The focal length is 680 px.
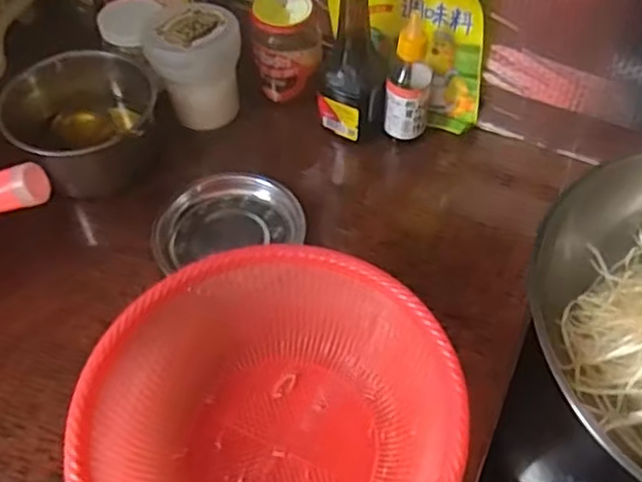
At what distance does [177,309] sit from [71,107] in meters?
0.33

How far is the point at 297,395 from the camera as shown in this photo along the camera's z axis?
0.61 meters

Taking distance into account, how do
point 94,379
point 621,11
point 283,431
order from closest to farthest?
point 94,379
point 283,431
point 621,11

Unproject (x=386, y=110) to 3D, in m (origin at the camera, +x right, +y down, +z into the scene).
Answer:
(0.077, -0.150, 0.774)

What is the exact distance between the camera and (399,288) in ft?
1.87

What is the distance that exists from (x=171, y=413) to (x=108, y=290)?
16.1 centimetres

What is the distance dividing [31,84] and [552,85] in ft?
1.83

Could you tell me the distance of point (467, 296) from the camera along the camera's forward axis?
69.2 centimetres

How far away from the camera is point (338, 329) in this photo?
0.62 meters

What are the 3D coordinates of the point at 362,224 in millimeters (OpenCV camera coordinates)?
(47, -18, 737)

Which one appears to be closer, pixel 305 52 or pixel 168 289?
pixel 168 289

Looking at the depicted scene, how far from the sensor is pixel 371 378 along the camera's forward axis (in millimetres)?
619

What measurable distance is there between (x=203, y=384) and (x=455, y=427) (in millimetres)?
234

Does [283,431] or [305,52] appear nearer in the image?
[283,431]

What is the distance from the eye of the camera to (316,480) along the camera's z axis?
572 millimetres

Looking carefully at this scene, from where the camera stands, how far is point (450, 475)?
1.551ft

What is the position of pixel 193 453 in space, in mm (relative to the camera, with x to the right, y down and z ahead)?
(-105, 178, 583)

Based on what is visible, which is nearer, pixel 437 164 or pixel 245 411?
pixel 245 411

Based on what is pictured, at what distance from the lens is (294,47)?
2.531 feet

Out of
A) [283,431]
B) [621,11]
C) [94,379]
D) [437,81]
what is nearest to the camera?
[94,379]

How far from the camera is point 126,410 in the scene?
550mm

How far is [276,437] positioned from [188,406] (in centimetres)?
8.1

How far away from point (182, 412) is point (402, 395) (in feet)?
0.62
